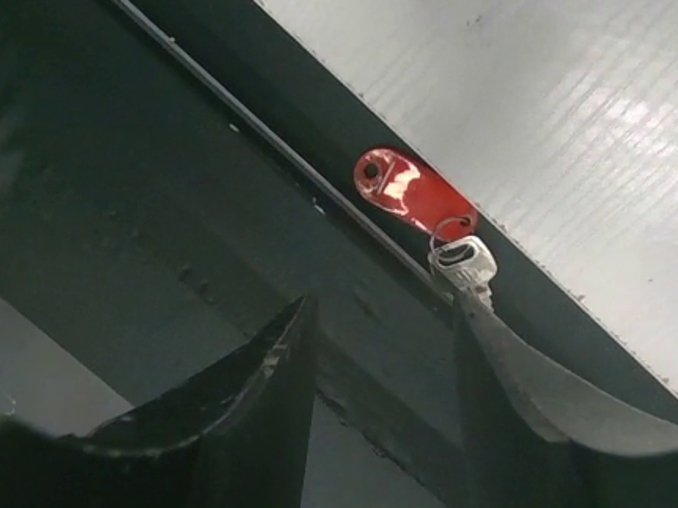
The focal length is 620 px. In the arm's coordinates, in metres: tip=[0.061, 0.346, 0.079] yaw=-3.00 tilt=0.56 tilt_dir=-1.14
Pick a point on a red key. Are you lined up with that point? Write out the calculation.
Red key: pixel (394, 181)
Where the gripper would land: (421, 222)
Gap right in the picture ≈ -0.009 m
Gap up in the picture ≈ 0.013 m
Picture right, in the arm's axes = (cos(yaw), sin(yaw)) = (cos(-3.00), sin(-3.00)) = (-0.990, -0.141)
Picture up, in the arm's axes = (-sin(yaw), cos(yaw)) = (0.141, -0.990)
Move = gap right × picture right + gap up × picture up = -0.009 × (-0.990, -0.141) + 0.013 × (0.141, -0.990) = (0.011, -0.012) m
Target = tip + move = (0.061, 0.346) + (0.011, -0.012) = (0.072, 0.334) m
Length of the move = √(0.011² + (-0.012)²) = 0.016 m
Lined up (within 0.02 m)? 0.016 < 0.02, so yes
